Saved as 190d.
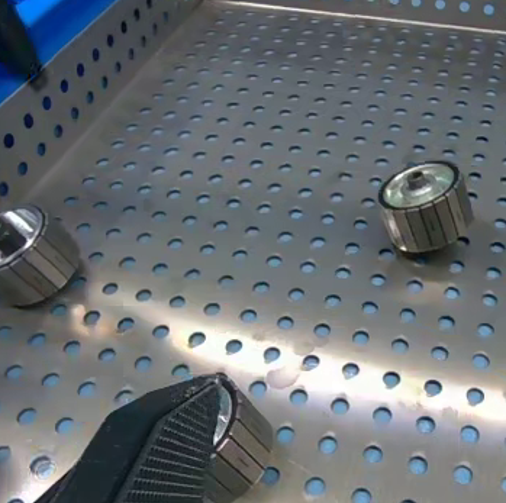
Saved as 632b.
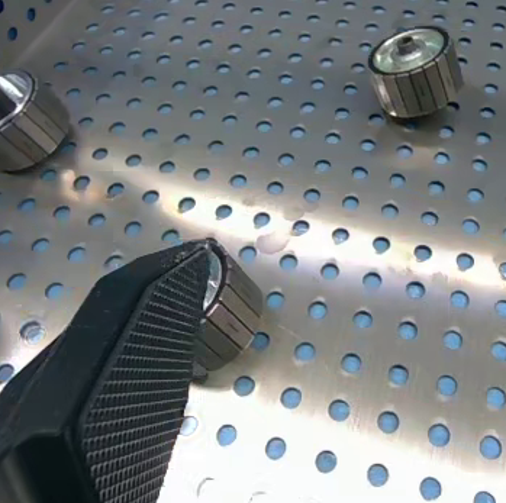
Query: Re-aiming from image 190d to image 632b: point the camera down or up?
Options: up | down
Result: down
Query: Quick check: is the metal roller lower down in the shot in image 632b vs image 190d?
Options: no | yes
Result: no
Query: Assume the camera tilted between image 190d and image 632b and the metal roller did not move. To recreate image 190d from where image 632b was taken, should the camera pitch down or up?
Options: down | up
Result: up
